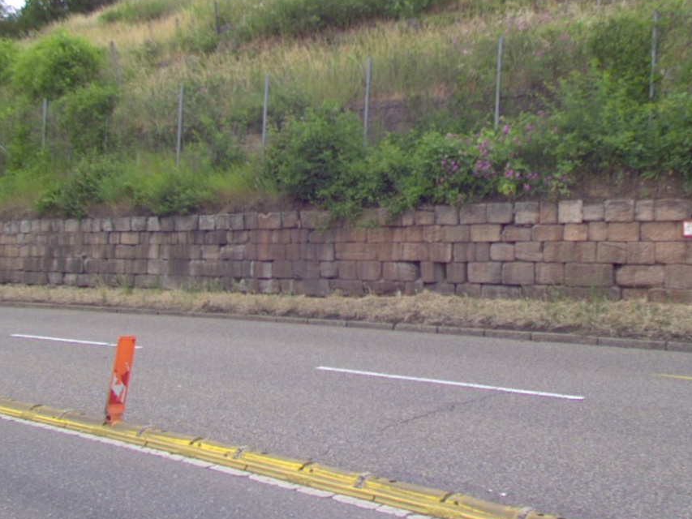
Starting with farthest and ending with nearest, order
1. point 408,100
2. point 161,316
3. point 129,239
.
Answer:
point 129,239 → point 161,316 → point 408,100

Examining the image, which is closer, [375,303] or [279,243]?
[375,303]

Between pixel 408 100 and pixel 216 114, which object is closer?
pixel 408 100

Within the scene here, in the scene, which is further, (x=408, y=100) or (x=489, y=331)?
(x=408, y=100)

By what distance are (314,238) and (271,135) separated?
269 centimetres

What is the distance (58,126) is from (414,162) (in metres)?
10.8

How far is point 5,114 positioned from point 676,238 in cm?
2192

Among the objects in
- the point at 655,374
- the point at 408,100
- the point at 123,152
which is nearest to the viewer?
the point at 655,374

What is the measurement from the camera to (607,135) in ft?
38.2

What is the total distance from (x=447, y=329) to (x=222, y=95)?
31.2 feet

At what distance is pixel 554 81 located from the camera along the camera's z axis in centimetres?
1387

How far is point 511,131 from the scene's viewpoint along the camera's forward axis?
11.9m

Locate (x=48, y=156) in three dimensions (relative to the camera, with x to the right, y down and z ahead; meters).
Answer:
(-7.47, -2.52, 20.17)

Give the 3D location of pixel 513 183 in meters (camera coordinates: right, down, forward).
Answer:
(2.40, -1.06, 11.55)

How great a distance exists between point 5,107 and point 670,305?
22.0 metres

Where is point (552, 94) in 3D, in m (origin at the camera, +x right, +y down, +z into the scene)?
(3.48, -2.71, 13.56)

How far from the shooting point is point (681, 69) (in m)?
13.9

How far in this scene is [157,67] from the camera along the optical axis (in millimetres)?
24492

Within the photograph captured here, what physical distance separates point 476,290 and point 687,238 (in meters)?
3.04

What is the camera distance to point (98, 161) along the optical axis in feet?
58.4

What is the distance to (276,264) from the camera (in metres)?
14.3

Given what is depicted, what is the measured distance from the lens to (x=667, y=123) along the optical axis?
11112 mm

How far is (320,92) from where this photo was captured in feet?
55.4
